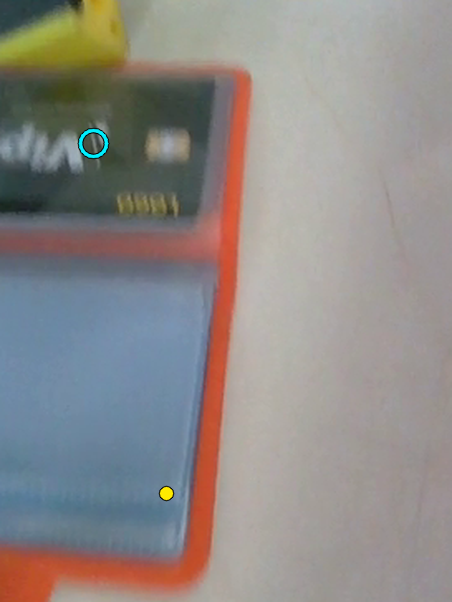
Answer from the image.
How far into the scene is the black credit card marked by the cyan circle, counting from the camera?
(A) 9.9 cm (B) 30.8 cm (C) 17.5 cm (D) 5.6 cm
C
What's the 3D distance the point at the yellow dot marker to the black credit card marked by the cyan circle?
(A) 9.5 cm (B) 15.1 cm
A
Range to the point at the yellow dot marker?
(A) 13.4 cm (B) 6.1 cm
A
